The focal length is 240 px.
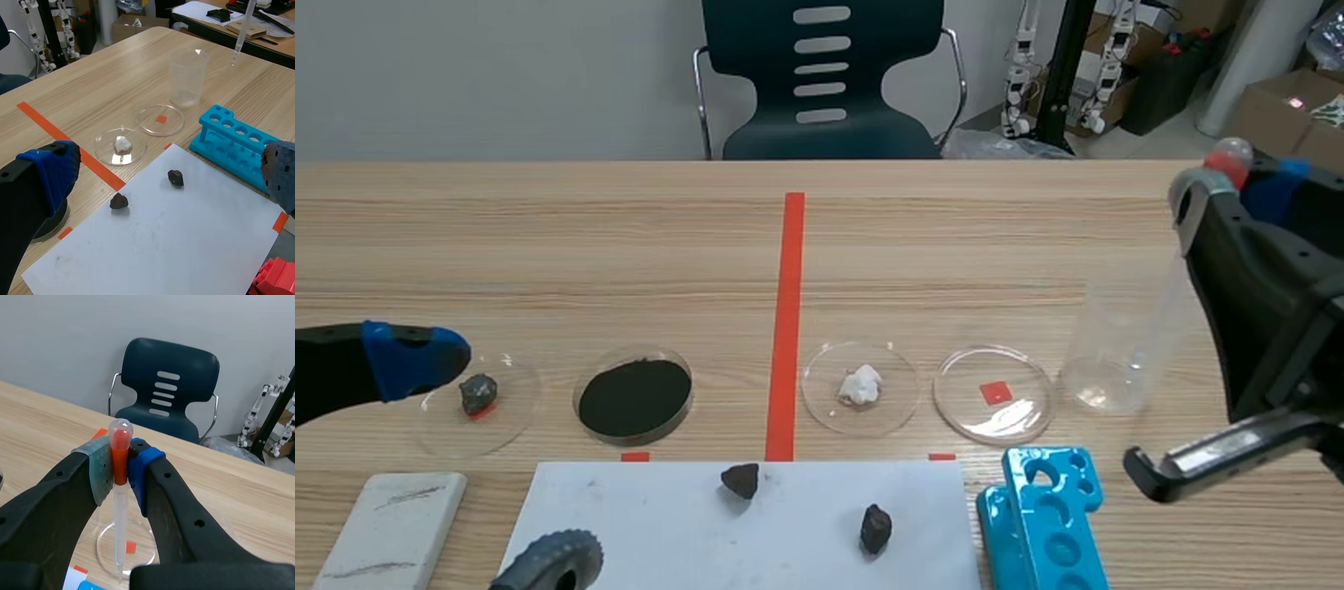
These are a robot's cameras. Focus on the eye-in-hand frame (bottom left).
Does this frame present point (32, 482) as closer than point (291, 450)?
Yes

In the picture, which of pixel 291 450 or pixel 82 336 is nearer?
pixel 82 336

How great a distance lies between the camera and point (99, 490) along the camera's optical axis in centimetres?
10.4

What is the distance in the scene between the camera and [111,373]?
1.200 meters

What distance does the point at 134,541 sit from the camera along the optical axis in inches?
14.39

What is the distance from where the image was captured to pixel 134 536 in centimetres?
37.4

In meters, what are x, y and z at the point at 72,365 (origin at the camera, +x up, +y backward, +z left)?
(0.362, -1.116, 0.353)

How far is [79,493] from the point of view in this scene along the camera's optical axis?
0.289 feet

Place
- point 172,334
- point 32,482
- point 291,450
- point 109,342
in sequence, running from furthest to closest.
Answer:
point 291,450 → point 172,334 → point 109,342 → point 32,482

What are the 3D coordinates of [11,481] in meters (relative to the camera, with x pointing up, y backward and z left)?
(-0.068, -0.411, 0.237)

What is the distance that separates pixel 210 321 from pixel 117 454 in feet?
4.275

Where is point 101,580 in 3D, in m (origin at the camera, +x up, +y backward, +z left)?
(-0.182, -0.314, 0.061)

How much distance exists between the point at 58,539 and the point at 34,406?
1.973ft

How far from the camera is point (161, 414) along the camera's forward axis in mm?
1266

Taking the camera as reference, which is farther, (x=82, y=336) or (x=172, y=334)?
(x=172, y=334)

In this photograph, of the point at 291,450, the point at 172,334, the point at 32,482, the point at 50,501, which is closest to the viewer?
the point at 50,501

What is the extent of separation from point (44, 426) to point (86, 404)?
0.748 meters

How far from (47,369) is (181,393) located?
2.085 ft

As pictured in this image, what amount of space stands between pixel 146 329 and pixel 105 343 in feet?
0.672

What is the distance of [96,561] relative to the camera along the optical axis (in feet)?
1.088

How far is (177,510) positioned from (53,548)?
0.042 m

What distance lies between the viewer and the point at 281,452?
1897 mm

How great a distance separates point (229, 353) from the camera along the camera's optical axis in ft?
4.500
